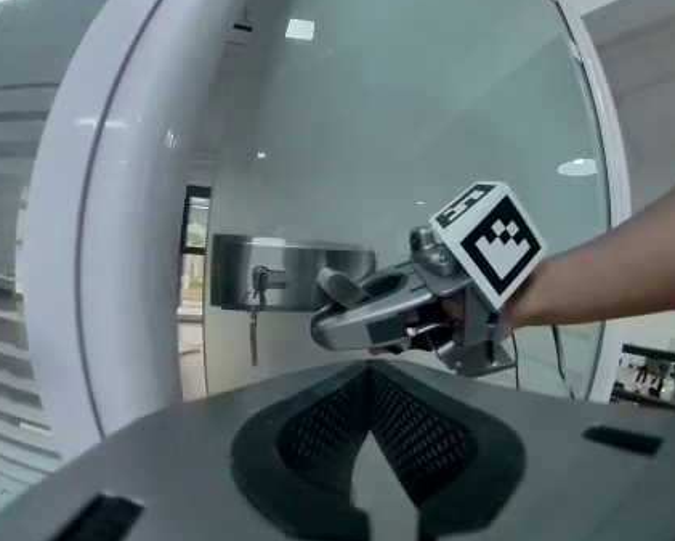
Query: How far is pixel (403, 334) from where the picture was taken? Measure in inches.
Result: around 7 inches
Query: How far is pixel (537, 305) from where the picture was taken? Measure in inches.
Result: around 7 inches
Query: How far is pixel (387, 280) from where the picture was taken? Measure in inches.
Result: around 9 inches
